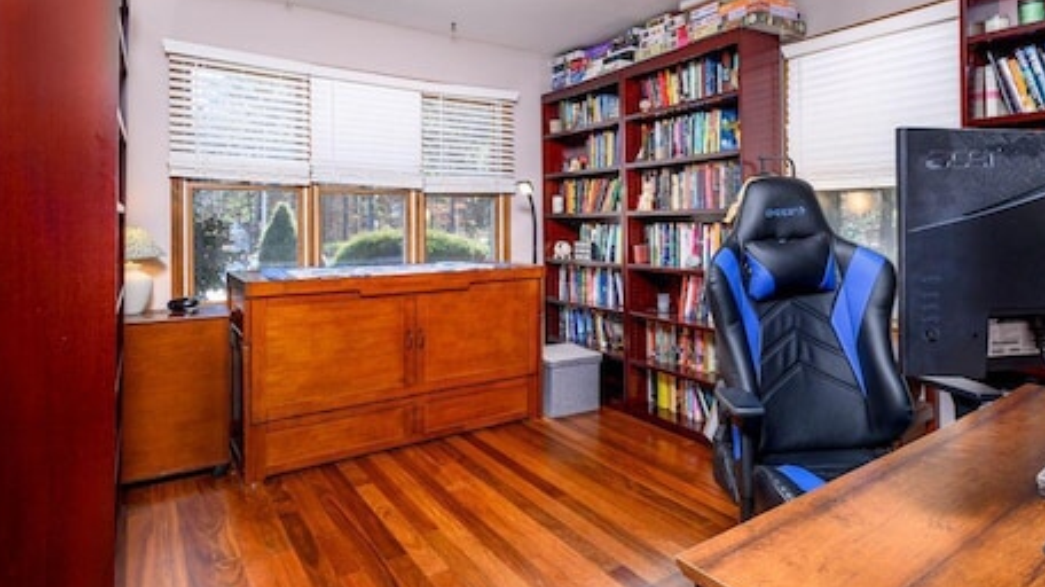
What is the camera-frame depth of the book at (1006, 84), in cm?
231.1
